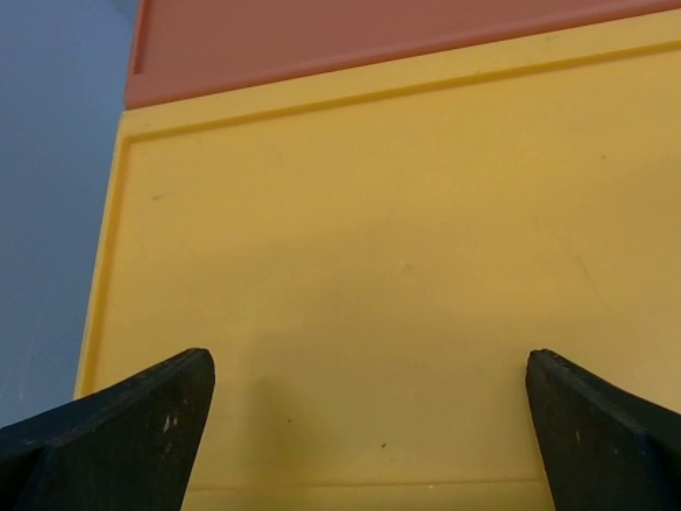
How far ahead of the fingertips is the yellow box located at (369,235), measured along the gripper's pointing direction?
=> 2 inches or so.
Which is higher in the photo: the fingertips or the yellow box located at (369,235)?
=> In the photo, the yellow box located at (369,235) appears higher than the fingertips.
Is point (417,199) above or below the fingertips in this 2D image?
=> Point (417,199) appears above the fingertips in the 2D image.
